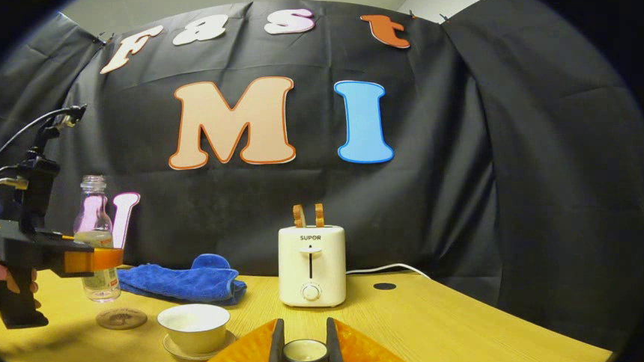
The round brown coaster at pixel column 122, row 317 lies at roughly 22.6 centimeters from the camera.
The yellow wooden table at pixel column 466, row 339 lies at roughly 21.0 centimeters from the camera.
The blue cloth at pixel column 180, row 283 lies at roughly 39.8 centimeters from the camera.
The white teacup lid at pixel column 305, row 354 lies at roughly 9.5 centimeters from the camera.
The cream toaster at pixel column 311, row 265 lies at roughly 39.7 centimeters from the camera.
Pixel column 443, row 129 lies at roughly 69.0 centimeters from the camera.
